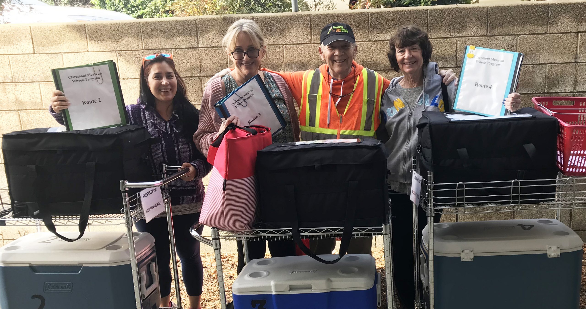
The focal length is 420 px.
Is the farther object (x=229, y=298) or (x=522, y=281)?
(x=229, y=298)

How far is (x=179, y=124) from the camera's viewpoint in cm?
251

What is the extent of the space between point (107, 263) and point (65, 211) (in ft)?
1.07

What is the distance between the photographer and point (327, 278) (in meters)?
1.95

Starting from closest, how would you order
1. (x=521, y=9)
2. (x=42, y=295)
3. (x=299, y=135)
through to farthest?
(x=42, y=295), (x=299, y=135), (x=521, y=9)

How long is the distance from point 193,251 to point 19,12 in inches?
176

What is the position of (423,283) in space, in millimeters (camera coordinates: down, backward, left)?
(685, -2244, -693)

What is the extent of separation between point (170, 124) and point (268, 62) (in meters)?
1.25

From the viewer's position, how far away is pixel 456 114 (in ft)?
6.80

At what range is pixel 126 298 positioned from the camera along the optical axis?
84.2 inches

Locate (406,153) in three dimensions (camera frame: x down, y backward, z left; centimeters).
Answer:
(-1, -233, -62)

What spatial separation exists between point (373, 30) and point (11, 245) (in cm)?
282

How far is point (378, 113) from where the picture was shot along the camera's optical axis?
2471 millimetres

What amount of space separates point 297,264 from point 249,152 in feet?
2.17

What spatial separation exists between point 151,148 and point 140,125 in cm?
15

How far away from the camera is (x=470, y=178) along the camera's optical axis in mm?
1874

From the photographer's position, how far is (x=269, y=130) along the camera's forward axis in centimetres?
209

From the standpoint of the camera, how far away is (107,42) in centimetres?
354

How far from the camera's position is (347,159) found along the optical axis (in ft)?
5.93

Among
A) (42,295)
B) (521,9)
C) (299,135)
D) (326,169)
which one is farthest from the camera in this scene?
(521,9)

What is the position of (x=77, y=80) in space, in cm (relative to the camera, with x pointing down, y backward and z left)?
(-38, -216, 110)

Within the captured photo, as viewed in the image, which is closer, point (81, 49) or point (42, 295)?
point (42, 295)
